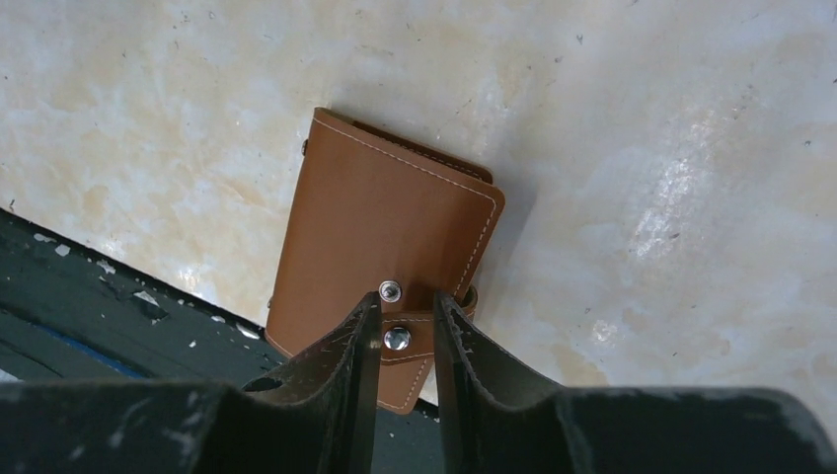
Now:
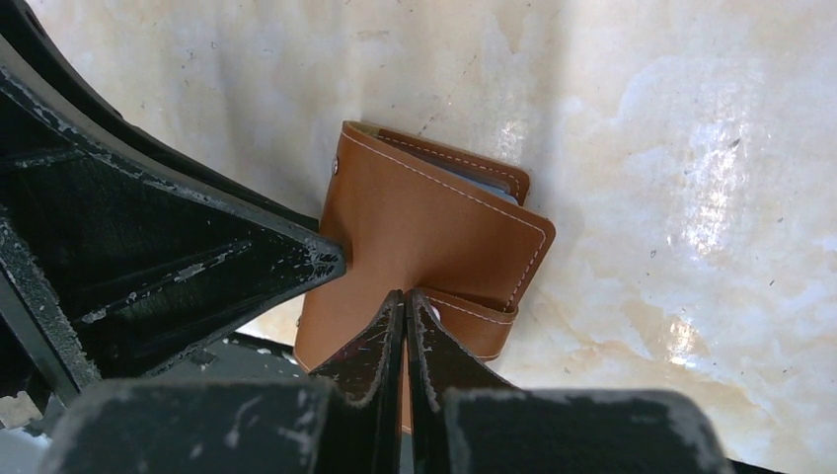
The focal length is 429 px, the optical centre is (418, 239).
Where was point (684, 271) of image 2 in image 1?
[609, 329]
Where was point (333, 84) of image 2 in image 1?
[329, 88]
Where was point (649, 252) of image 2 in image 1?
[585, 308]
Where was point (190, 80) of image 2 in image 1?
[180, 43]
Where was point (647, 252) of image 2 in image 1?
[583, 308]
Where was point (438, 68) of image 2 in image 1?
[434, 102]
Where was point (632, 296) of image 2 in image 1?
[562, 341]
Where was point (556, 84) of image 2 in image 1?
[537, 146]
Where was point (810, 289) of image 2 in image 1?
[702, 365]
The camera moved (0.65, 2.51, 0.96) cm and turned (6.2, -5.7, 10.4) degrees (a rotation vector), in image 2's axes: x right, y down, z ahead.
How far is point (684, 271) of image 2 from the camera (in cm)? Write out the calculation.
Same point in image 1: (609, 329)
Lens distortion: small
With the camera's turn undone = (609, 329) rotated by (-6.2, 5.7, -10.4) degrees = (687, 341)
Disparity in y = 341 - 271 = 70 px
Pixels from centre = 341 - 239 = 102 px
Depth = (focal length * move down - pixels from centre * move ahead) / disparity = (429 * 2.51 - 102 * 0.96) / 70 = (1076.79 - 97.92) / 70 = 978.87 / 70 = 14.0 cm
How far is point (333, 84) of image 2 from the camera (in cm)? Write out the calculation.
Same point in image 1: (329, 88)
Lens distortion: small
With the camera's turn undone = (329, 88) rotated by (-6.2, 5.7, -10.4) degrees = (354, 154)
Disparity in y = 154 - 84 = 70 px
Pixels from centre = 154 - 239 = -85 px
Depth = (focal length * move down - pixels from centre * move ahead) / disparity = (429 * 2.51 - (-85) * 0.96) / 70 = (1076.79 - (-81.6)) / 70 = 1158.39 / 70 = 16.5 cm
